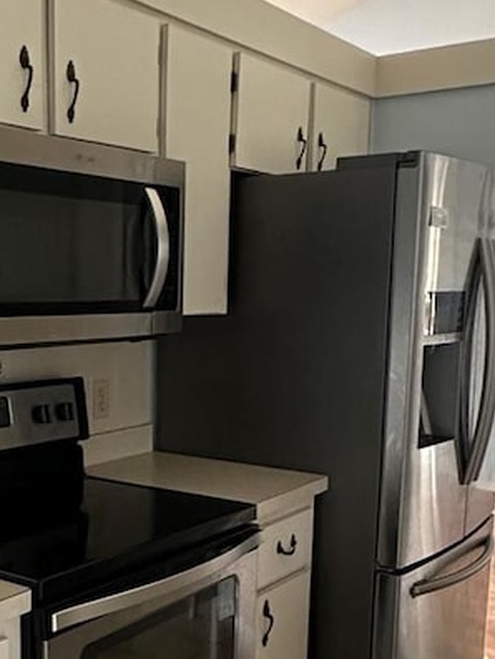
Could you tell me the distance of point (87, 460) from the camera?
249 centimetres

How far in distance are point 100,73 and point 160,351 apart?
3.06 feet

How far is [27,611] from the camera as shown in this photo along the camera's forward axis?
1.47m

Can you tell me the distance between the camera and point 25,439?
218 centimetres

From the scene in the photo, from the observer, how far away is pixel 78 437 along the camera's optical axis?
234 centimetres

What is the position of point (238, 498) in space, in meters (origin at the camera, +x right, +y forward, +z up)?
(-0.02, 2.19, -0.41)

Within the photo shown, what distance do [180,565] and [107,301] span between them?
0.61 m

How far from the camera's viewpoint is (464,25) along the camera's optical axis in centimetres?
449

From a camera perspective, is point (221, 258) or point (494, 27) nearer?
point (221, 258)

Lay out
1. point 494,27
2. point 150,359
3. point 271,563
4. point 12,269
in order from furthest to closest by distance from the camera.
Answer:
point 494,27 > point 150,359 > point 271,563 > point 12,269

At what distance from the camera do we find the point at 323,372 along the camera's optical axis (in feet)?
8.15

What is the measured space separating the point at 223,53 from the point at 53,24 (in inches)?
25.9

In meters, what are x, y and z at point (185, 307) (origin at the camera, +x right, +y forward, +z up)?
(-0.17, 2.43, 0.05)

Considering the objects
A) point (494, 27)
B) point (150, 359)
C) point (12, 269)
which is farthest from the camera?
point (494, 27)

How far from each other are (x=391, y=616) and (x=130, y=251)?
3.92 feet

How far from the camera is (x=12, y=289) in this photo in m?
1.77

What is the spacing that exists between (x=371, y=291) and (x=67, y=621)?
4.06 feet

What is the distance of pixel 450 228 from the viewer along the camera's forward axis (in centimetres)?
247

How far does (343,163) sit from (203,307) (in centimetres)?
55

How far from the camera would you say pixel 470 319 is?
2.60 meters

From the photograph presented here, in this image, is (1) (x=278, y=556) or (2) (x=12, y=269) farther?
(1) (x=278, y=556)

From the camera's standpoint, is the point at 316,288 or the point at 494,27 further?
the point at 494,27

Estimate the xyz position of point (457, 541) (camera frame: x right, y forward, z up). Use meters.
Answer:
(0.61, 2.69, -0.63)
